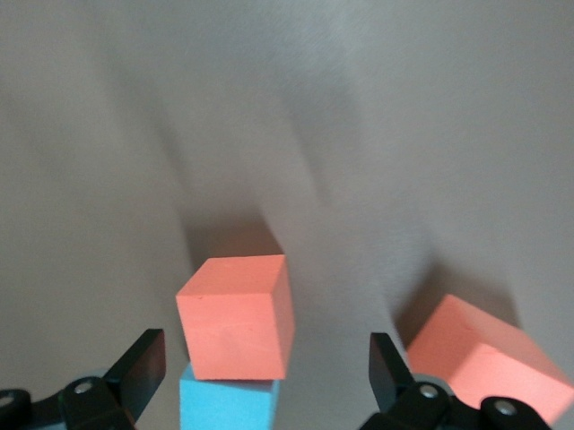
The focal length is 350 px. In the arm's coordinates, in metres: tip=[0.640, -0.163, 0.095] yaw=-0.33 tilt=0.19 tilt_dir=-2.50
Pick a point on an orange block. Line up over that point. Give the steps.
Orange block: pixel (239, 316)
Going straight down, the gripper lands at: (283, 295)
Offset right in the image ≈ -0.024 m
Offset up in the image ≈ -0.006 m
Image right, in the arm's axes = (cos(yaw), sin(yaw)) = (cos(-0.33), sin(-0.33)) = (0.946, -0.324)
Image up, in the arm's axes = (-sin(yaw), cos(yaw)) = (0.324, 0.946)
Move = offset right × image right + offset up × image up = -0.024 × (0.946, -0.324) + (-0.006) × (0.324, 0.946) = (-0.025, 0.002) m
New position = tip + move = (0.640, -0.163) + (-0.025, 0.002) = (0.615, -0.161) m
Length of the move = √((-0.025)² + 0.002²) = 0.025 m
Already lined up (within 0.02 m)? 0.025 ≥ 0.02, so no
